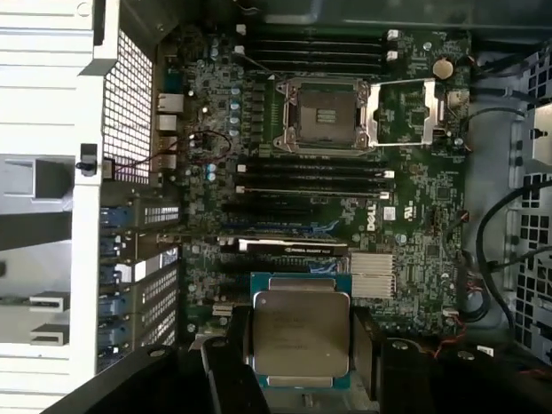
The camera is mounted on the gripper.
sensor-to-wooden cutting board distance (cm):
Not in this picture.
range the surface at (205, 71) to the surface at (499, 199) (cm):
33
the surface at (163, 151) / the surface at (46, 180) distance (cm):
13
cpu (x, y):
(301, 339)
